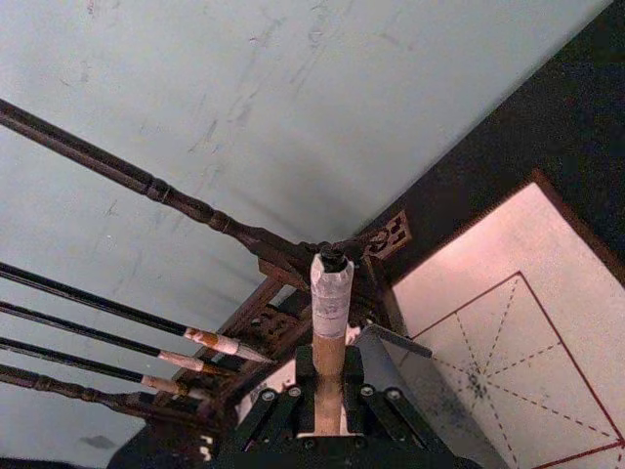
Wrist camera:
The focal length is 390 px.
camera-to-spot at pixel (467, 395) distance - 23.5 centimeters
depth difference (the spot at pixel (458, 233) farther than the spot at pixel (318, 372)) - 13.9 centimeters
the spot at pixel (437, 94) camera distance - 31.7 centimeters
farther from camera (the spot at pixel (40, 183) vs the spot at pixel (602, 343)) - The spot at pixel (40, 183)
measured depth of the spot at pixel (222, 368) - 34.5 centimeters
